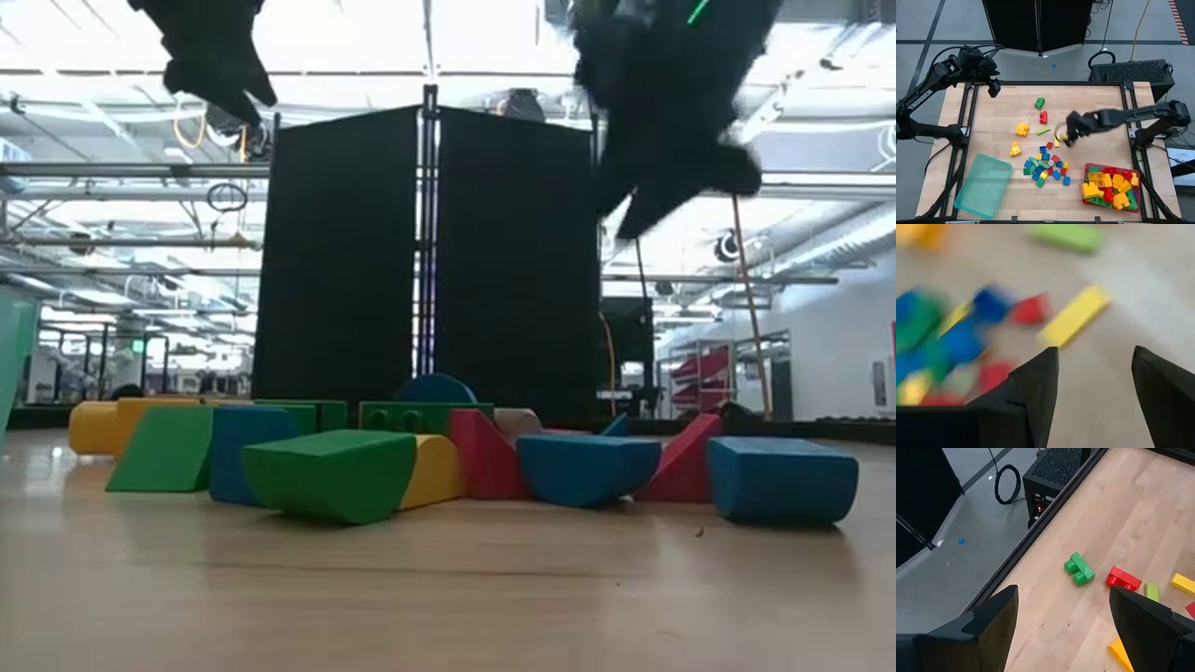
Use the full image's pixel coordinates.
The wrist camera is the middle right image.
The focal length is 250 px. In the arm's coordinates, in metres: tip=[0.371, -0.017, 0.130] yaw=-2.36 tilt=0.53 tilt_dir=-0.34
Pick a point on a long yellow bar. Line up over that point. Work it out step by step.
Long yellow bar: at (1074, 315)
Where the gripper would land: (1119, 347)
Error right in the picture ≈ -0.043 m
Error up in the picture ≈ 0.031 m
Picture right, in the arm's axes = (cos(yaw), sin(yaw)) = (cos(-2.36), sin(-2.36)) = (-0.710, -0.704)
Picture up, in the arm's axes = (-sin(yaw), cos(yaw)) = (0.704, -0.710)
Move = error right × picture right + error up × picture up = -0.043 × (-0.710, -0.704) + 0.031 × (0.704, -0.710) = (0.052, 0.008) m
Goal = tip + move = (0.371, -0.017) + (0.052, 0.008) = (0.423, -0.009) m
Distance to move = √(0.052² + 0.008²) = 0.053 m
Already lined up (within 0.02 m)? 0.053 ≥ 0.02, so no
